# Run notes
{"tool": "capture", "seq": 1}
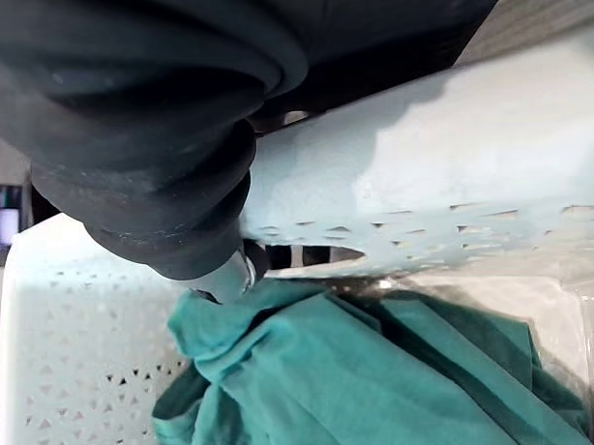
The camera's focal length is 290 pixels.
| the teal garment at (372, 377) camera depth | 142 mm |
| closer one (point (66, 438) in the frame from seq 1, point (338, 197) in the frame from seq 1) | Point (338, 197) in the frame from seq 1 |
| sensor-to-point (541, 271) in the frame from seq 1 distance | 179 mm |
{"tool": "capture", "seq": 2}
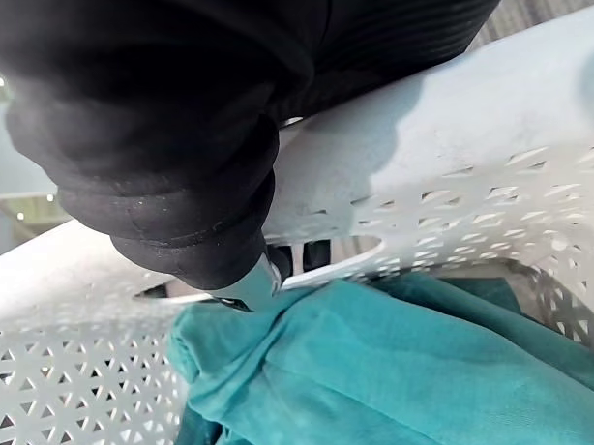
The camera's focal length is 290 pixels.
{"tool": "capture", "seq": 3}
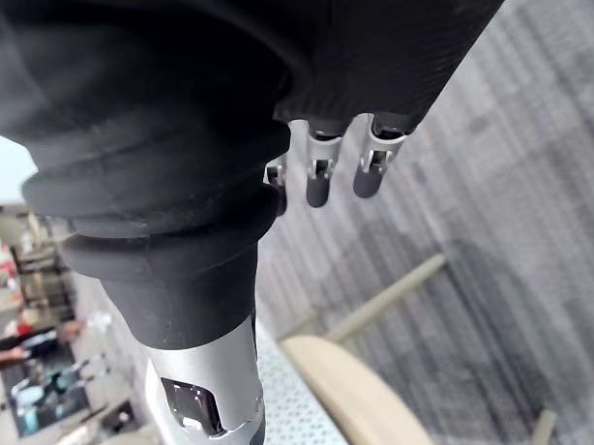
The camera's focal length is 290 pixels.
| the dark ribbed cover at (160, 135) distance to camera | 48 mm |
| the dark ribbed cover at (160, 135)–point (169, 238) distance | 20 mm |
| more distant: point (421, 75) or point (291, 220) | Point (291, 220) |
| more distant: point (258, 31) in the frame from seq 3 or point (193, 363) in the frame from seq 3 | Point (193, 363) in the frame from seq 3 |
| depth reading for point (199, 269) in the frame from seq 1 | 87 mm |
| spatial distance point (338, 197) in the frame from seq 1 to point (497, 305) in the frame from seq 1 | 180 mm |
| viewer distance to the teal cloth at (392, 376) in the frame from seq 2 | 146 mm |
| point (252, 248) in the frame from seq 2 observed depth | 75 mm |
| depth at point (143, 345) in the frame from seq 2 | 207 mm |
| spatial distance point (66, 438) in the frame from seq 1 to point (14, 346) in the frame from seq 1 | 64 mm |
